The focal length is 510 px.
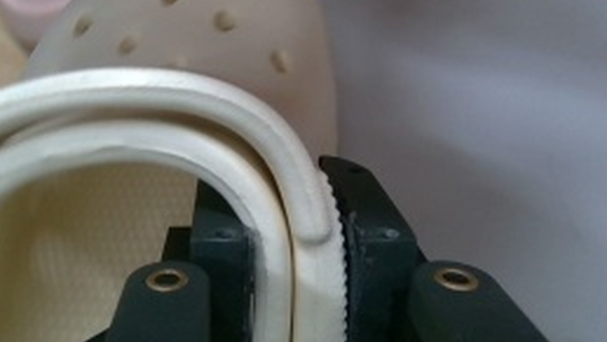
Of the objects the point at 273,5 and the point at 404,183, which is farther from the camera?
the point at 404,183

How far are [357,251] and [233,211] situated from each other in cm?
2.1

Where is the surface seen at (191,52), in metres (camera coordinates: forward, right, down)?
(0.123, -0.028, -0.029)

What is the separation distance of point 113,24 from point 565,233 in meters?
0.149

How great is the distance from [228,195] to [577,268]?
12.5cm

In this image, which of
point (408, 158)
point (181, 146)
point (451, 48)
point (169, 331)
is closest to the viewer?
point (169, 331)

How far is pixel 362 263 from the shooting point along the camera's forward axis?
0.079 m

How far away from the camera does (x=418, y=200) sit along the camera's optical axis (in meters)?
0.179

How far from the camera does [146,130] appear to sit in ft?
0.268

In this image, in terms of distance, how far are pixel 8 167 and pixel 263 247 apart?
0.143 ft

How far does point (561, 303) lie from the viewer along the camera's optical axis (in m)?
0.158

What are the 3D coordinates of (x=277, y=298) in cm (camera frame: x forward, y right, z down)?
(7.9, -0.4, 2.0)

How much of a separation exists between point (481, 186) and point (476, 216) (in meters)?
0.011

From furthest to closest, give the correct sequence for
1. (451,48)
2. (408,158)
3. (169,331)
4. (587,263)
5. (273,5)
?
(451,48) > (408,158) > (587,263) > (273,5) > (169,331)

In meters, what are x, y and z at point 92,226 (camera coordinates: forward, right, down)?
(0.133, -0.057, 0.015)

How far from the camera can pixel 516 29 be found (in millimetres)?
210

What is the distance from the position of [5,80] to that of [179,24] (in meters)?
0.164

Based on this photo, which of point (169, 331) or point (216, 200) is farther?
point (216, 200)

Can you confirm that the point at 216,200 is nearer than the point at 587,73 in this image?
Yes

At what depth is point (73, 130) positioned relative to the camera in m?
0.080

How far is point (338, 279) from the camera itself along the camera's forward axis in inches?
3.16

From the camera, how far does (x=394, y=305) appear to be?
3.15 inches

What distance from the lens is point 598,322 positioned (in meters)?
0.154
